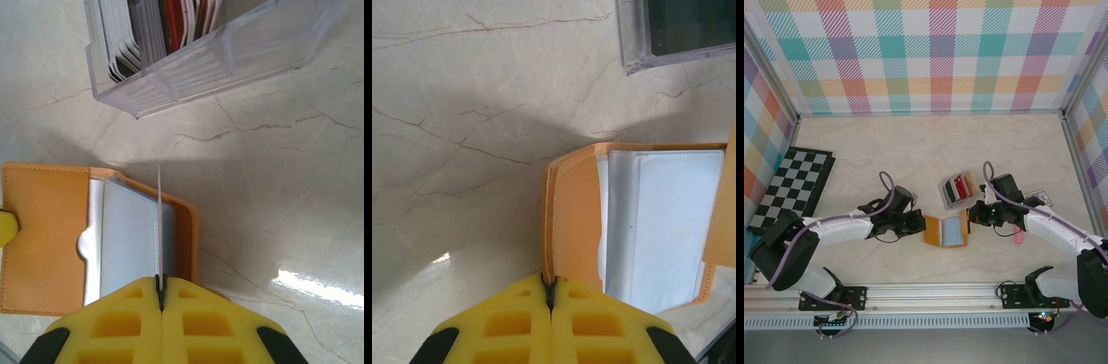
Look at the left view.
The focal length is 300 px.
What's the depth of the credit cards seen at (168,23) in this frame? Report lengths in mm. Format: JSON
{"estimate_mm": 103}
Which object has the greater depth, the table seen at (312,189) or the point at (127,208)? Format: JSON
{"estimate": "point at (127,208)"}
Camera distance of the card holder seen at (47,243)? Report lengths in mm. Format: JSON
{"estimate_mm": 192}
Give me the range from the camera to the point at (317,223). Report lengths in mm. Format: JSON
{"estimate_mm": 130}
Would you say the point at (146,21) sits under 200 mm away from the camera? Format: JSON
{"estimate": true}
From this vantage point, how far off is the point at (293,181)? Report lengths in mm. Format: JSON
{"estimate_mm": 133}
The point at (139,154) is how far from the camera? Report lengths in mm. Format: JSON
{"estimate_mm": 174}
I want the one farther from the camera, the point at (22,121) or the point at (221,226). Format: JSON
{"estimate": "point at (22,121)"}
